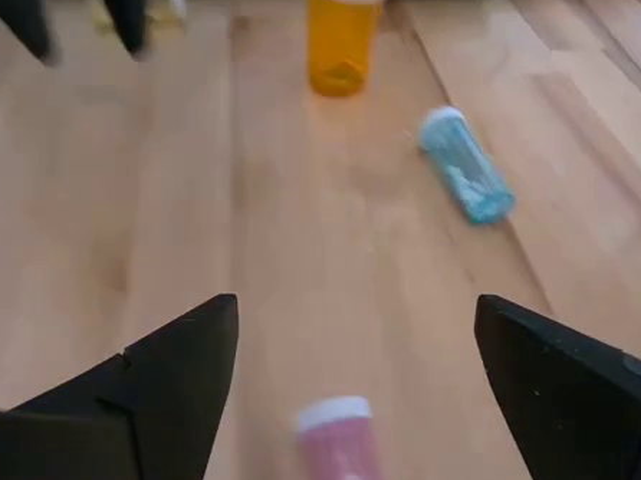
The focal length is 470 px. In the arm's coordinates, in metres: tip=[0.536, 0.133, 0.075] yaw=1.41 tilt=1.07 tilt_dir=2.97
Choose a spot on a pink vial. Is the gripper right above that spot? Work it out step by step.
Pink vial: at (337, 437)
Where the gripper would land: (347, 399)
Offset right in the image ≈ -0.003 m
Offset up in the image ≈ -0.010 m
Image right, in the arm's axes = (cos(yaw), sin(yaw)) = (cos(1.41), sin(1.41)) = (0.160, 0.987)
Image up, in the arm's axes = (-sin(yaw), cos(yaw)) = (-0.987, 0.160)
Move = offset right × image right + offset up × image up = -0.003 × (0.160, 0.987) + (-0.010) × (-0.987, 0.160) = (0.009, -0.005) m
Goal = tip + move = (0.536, 0.133) + (0.009, -0.005) = (0.545, 0.128) m
Length of the move = √(0.009² + (-0.005)²) = 0.010 m
Lined up (within 0.02 m)? 0.010 < 0.02, so yes
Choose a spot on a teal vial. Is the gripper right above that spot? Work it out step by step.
Teal vial: at (466, 164)
Where the gripper would land: (347, 399)
Offset right in the image ≈ 0.066 m
Offset up in the image ≈ 0.124 m
Image right, in the arm's axes = (cos(yaw), sin(yaw)) = (cos(1.41), sin(1.41)) = (0.160, 0.987)
Image up, in the arm's axes = (-sin(yaw), cos(yaw)) = (-0.987, 0.160)
Move = offset right × image right + offset up × image up = 0.066 × (0.160, 0.987) + 0.124 × (-0.987, 0.160) = (-0.112, 0.085) m
Goal = tip + move = (0.536, 0.133) + (-0.112, 0.085) = (0.424, 0.218) m
Length of the move = √((-0.112)² + 0.085²) = 0.141 m
Lined up (within 0.02 m)? 0.141 ≥ 0.02, so no
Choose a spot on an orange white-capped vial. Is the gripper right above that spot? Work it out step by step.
Orange white-capped vial: at (344, 28)
Where the gripper would land: (347, 399)
Offset right in the image ≈ 0.004 m
Offset up in the image ≈ 0.199 m
Image right, in the arm's axes = (cos(yaw), sin(yaw)) = (cos(1.41), sin(1.41)) = (0.160, 0.987)
Image up, in the arm's axes = (-sin(yaw), cos(yaw)) = (-0.987, 0.160)
Move = offset right × image right + offset up × image up = 0.004 × (0.160, 0.987) + 0.199 × (-0.987, 0.160) = (-0.196, 0.036) m
Goal = tip + move = (0.536, 0.133) + (-0.196, 0.036) = (0.340, 0.169) m
Length of the move = √((-0.196)² + 0.036²) = 0.199 m
Lined up (within 0.02 m)? 0.199 ≥ 0.02, so no
